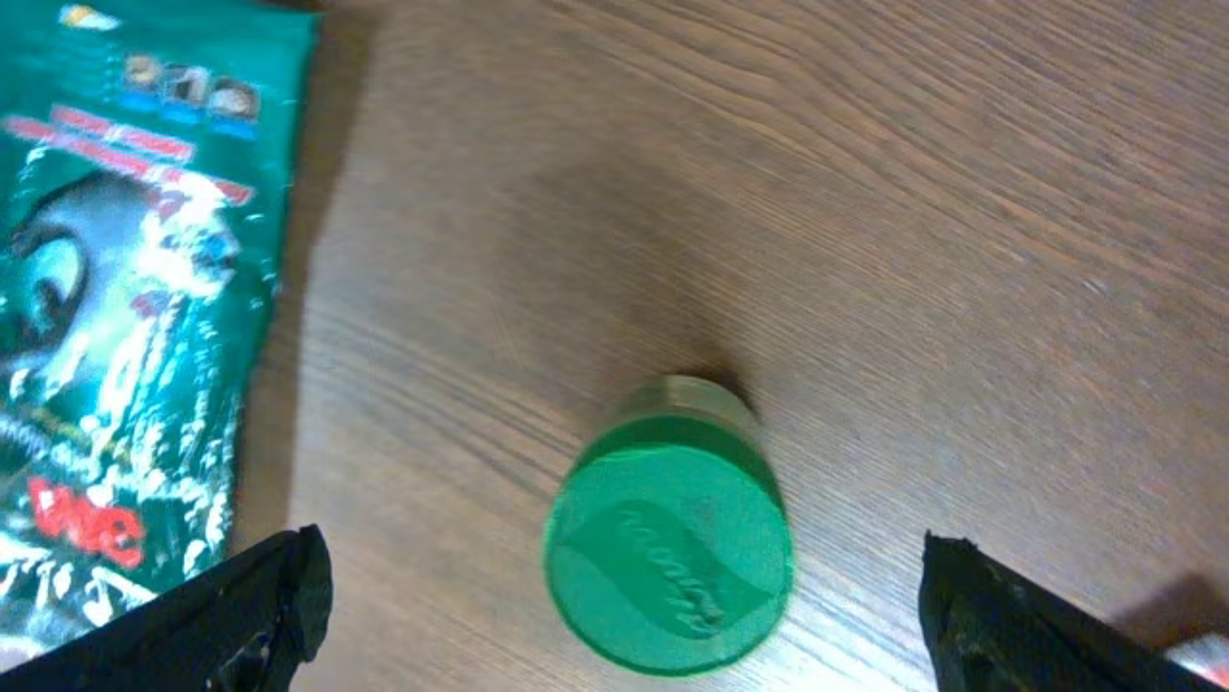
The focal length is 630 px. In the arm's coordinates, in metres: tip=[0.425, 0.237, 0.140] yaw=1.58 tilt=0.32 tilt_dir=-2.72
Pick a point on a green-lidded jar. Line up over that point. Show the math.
Green-lidded jar: pixel (667, 529)
Going straight down, the gripper lands at: (642, 450)
Error right in the picture ~ 0.007 m
Error up in the picture ~ -0.021 m
Picture right, in the arm's axes = (cos(yaw), sin(yaw)) = (cos(1.58), sin(1.58)) = (-0.009, 1.000)
Picture up, in the arm's axes = (-sin(yaw), cos(yaw)) = (-1.000, -0.009)
Move = error right * picture right + error up * picture up = 0.007 * (-0.009, 1.000) + (-0.021) * (-1.000, -0.009) = (0.021, 0.007) m
Goal = tip + move = (0.425, 0.237) + (0.021, 0.007) = (0.446, 0.244) m
Distance to move = sqrt(0.021**2 + 0.007**2) = 0.022 m
Lined up to begin with (within 0.02 m)? 0.022 >= 0.02, so no
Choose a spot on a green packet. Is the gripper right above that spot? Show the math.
Green packet: pixel (150, 87)
Going straight down, the gripper lands at: (642, 450)
Error right in the picture ~ -0.185 m
Error up in the picture ~ 0.108 m
Picture right, in the arm's axes = (cos(yaw), sin(yaw)) = (cos(1.58), sin(1.58)) = (-0.009, 1.000)
Picture up, in the arm's axes = (-sin(yaw), cos(yaw)) = (-1.000, -0.009)
Move = error right * picture right + error up * picture up = -0.185 * (-0.009, 1.000) + 0.108 * (-1.000, -0.009) = (-0.106, -0.186) m
Goal = tip + move = (0.425, 0.237) + (-0.106, -0.186) = (0.319, 0.051) m
Distance to move = sqrt((-0.106)**2 + (-0.186)**2) = 0.214 m
Lined up (within 0.02 m)? 0.214 >= 0.02, so no
